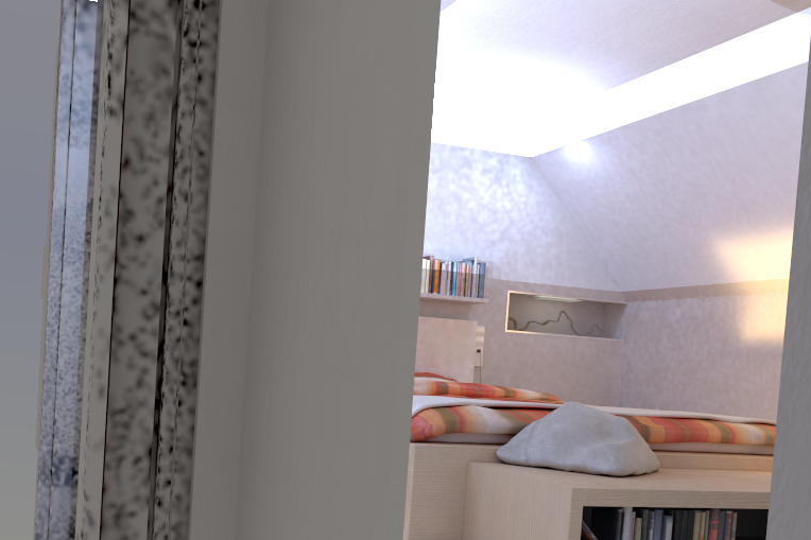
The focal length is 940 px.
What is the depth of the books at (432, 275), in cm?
646.9
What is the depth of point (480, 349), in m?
6.724
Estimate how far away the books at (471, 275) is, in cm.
656.8
